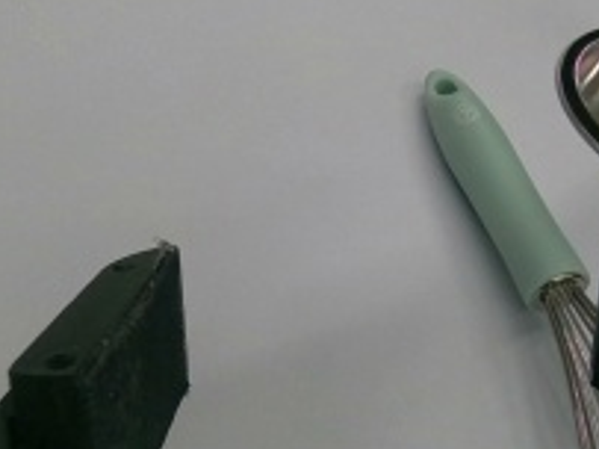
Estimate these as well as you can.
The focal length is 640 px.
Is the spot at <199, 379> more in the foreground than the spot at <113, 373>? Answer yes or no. no
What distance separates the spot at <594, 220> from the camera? Its depth is about 257 millimeters.
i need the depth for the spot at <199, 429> Depth: 183 millimeters.
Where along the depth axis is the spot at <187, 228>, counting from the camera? 231 millimeters.
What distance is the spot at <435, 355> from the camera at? That's 207 millimeters.
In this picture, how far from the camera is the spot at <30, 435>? 69 millimeters, roughly.
